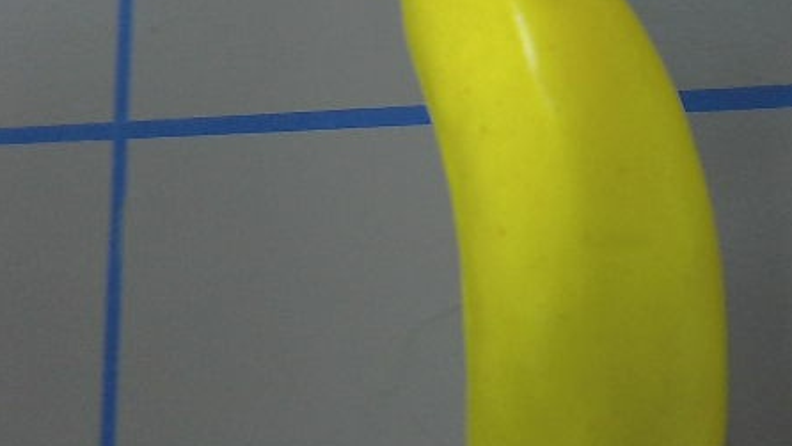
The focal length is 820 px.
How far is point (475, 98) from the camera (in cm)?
13.8
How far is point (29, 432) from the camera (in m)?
0.464
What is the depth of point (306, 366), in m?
0.417
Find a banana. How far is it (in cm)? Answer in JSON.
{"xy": [595, 322], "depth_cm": 12.2}
